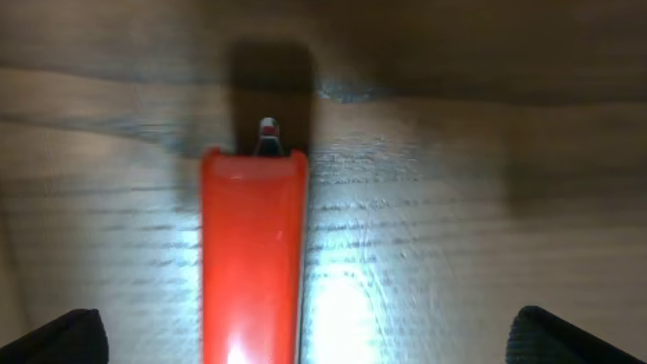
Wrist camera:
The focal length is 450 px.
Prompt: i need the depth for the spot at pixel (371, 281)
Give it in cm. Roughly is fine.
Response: 13 centimetres

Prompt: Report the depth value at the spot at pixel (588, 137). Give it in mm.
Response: 114 millimetres

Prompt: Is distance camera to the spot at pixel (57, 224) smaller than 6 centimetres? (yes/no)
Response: no

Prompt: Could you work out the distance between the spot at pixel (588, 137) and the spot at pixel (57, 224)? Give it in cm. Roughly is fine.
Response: 15 centimetres

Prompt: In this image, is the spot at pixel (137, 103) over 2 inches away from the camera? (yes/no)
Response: yes

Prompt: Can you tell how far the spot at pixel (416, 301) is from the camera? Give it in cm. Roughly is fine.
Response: 13 centimetres

